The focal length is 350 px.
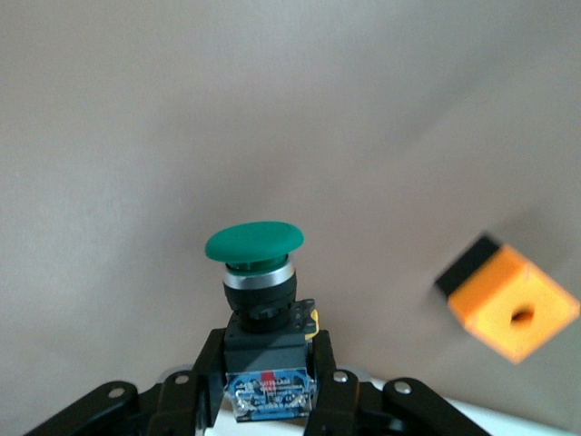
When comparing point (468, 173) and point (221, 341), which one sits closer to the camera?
point (221, 341)

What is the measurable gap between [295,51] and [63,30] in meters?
0.162

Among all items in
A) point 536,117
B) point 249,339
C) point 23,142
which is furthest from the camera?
point 536,117

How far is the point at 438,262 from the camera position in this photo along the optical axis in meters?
0.343

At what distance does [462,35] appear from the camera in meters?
0.262

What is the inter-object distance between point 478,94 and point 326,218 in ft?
0.525

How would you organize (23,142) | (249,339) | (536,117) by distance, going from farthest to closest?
1. (536,117)
2. (23,142)
3. (249,339)

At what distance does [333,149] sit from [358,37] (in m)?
0.084

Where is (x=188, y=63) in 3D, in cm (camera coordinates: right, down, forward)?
(-7.6, -11.4, 25.5)

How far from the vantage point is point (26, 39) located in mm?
242

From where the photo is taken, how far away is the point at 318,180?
0.983 feet

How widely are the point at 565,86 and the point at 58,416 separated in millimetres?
379

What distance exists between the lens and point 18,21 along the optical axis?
23.8 cm

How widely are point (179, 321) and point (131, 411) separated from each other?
0.255m

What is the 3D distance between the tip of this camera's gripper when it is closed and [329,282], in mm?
185

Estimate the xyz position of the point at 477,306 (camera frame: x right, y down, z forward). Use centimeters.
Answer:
(15.7, 7.4, 29.5)

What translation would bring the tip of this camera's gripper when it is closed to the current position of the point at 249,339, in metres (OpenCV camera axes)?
(-0.005, -0.015, -0.034)

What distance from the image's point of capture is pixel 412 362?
395 mm

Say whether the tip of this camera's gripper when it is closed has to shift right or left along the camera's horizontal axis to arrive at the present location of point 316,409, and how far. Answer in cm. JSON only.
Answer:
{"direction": "right", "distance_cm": 1.7}

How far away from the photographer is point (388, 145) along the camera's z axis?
0.292m

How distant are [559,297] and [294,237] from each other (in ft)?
0.914

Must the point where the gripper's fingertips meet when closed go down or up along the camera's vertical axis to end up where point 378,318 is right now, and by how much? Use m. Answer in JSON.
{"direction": "down", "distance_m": 0.043}

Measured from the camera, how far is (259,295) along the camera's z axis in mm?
128

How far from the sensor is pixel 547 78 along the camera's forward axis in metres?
0.280

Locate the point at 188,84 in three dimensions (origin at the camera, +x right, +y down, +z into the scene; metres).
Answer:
(-0.078, -0.101, 0.261)

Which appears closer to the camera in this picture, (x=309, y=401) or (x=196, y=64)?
(x=309, y=401)
